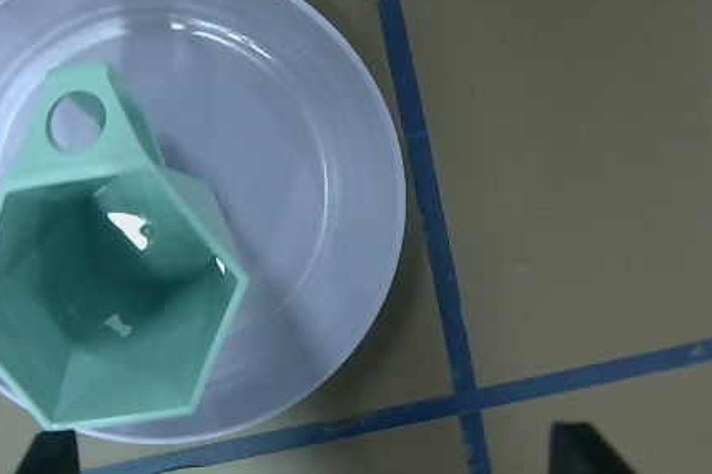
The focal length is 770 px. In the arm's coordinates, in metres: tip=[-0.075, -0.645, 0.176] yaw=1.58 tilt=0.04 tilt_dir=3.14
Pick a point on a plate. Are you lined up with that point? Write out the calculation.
Plate: at (257, 97)
Where the gripper would land: (281, 274)
Gap right in the image ~ -0.009 m
Gap up in the image ~ 0.075 m
Image right, in the arm's axes = (cos(yaw), sin(yaw)) = (cos(1.58), sin(1.58)) = (-0.009, 1.000)
Image up, in the arm's axes = (-sin(yaw), cos(yaw)) = (-1.000, -0.009)
Move = gap right * image right + gap up * image up = -0.009 * (-0.009, 1.000) + 0.075 * (-1.000, -0.009) = (-0.075, -0.010) m
Goal = tip + move = (-0.075, -0.645) + (-0.075, -0.010) = (-0.150, -0.655) m
Distance to move = sqrt((-0.075)**2 + (-0.010)**2) = 0.076 m
Lined up (within 0.02 m)? 0.076 >= 0.02, so no
